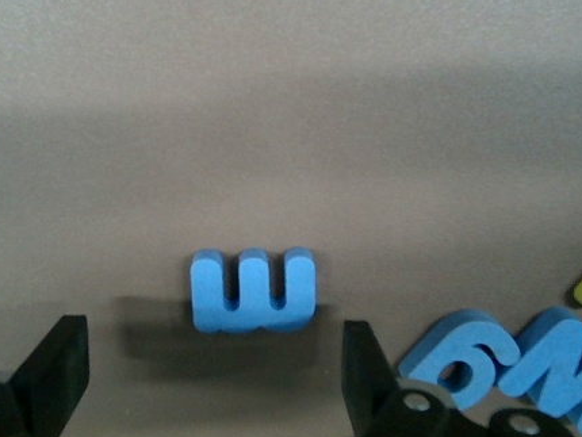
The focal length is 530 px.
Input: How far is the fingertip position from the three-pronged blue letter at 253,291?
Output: That's about 1.0 inches.
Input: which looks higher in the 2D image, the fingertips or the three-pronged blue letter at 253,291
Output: The three-pronged blue letter at 253,291 is higher in the 2D image.
